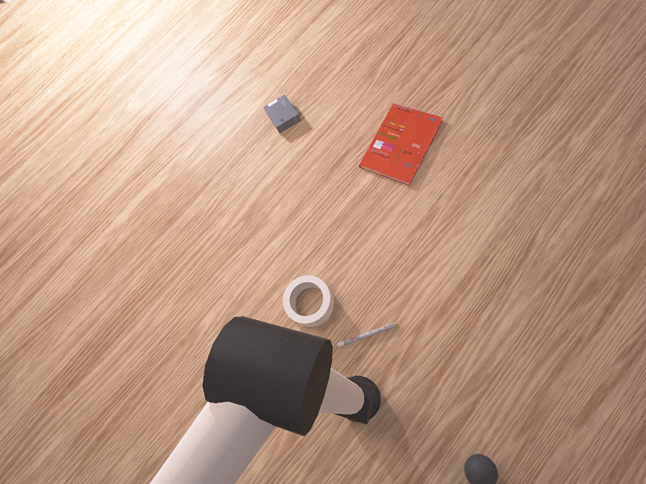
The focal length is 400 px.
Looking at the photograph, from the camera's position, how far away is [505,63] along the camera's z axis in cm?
104.1

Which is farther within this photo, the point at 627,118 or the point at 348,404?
the point at 627,118

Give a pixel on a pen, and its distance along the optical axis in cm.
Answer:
(367,334), 85.9 cm

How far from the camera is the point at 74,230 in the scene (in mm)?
1138

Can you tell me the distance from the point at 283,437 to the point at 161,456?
0.910 feet

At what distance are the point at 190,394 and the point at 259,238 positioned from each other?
0.396 m

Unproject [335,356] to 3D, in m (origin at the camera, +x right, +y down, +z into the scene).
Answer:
(0.027, 0.248, 0.867)

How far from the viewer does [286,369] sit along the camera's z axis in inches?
10.17

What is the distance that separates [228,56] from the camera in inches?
49.55

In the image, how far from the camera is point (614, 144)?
2.971 feet

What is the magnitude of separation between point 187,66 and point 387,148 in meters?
0.733

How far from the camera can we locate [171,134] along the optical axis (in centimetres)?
119.1

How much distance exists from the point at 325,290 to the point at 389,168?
35.1 cm

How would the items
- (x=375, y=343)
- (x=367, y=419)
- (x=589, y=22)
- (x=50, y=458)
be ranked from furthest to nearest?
(x=589, y=22) > (x=50, y=458) > (x=375, y=343) > (x=367, y=419)

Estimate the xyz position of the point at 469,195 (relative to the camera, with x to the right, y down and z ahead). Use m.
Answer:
(0.343, -0.109, 0.933)

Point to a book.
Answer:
(401, 143)

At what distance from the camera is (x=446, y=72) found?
1068 millimetres

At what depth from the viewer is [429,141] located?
99.1cm

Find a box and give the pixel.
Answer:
(282, 114)

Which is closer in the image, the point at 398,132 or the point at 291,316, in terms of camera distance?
the point at 291,316
